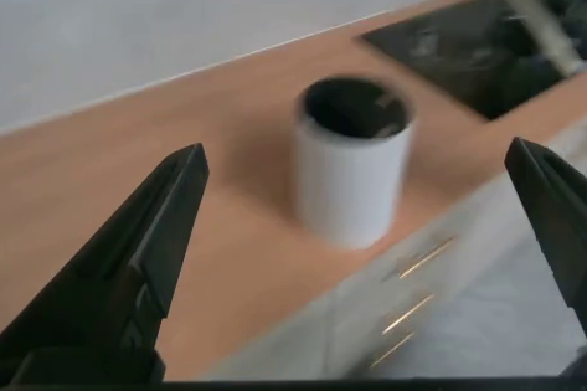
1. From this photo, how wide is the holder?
Something like 132 mm.
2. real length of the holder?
My estimate is 226 mm.
